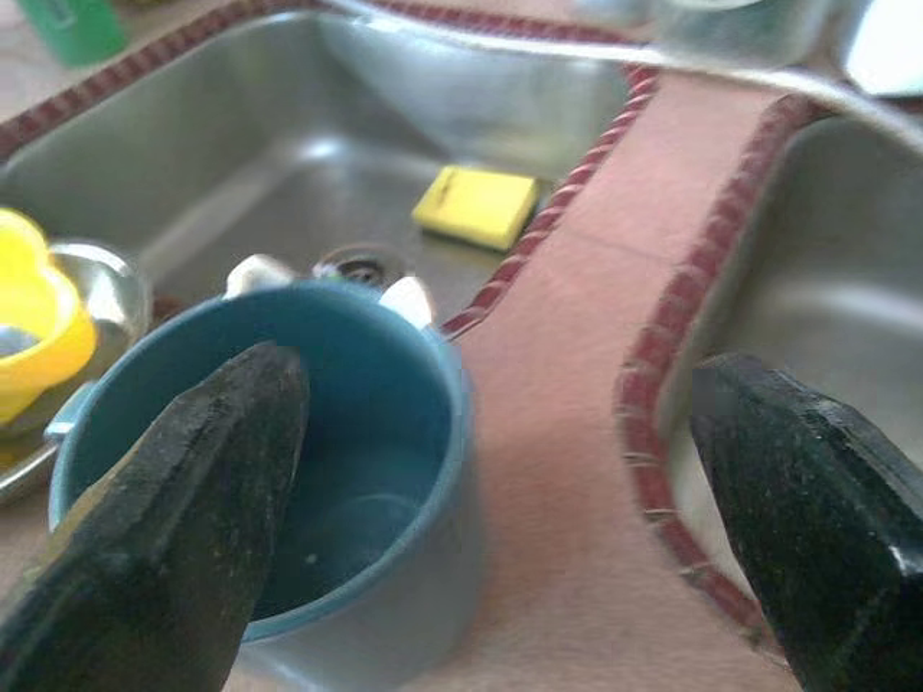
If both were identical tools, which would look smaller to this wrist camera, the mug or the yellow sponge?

The yellow sponge.

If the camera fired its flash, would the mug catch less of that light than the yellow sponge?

No.

